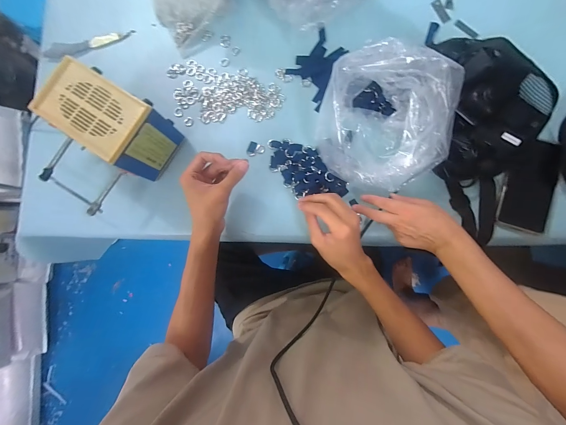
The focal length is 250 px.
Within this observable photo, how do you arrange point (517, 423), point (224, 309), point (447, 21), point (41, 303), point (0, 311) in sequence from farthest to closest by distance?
1. point (41, 303)
2. point (0, 311)
3. point (224, 309)
4. point (447, 21)
5. point (517, 423)

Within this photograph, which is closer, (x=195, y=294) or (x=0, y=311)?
(x=195, y=294)

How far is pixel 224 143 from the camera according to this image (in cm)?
50.2

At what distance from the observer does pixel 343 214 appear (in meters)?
0.371

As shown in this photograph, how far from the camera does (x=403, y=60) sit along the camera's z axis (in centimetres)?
34.8

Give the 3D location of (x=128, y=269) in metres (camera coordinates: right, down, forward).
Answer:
(-0.812, 0.299, 1.312)

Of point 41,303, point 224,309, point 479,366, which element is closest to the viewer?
point 479,366

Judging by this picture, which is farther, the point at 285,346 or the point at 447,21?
the point at 447,21

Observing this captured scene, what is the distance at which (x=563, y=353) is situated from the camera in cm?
23.1

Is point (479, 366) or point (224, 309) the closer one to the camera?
point (479, 366)

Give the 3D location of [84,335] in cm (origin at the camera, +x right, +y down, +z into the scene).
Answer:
(-104.4, 64.5, 131.8)

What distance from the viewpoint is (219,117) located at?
512mm

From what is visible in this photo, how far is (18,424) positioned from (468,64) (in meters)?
2.116

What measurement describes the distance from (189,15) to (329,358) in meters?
0.680

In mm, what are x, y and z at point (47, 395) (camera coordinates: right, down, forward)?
(-1171, 910, 1246)

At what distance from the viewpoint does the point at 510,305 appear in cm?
27.3

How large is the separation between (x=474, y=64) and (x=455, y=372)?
0.442 m

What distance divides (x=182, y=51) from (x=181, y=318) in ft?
1.734

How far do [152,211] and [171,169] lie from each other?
0.093m

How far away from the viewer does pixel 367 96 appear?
46.9cm

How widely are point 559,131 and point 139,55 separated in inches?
33.09

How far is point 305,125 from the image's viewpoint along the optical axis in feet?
1.611

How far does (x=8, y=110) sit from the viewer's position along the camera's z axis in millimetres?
1053
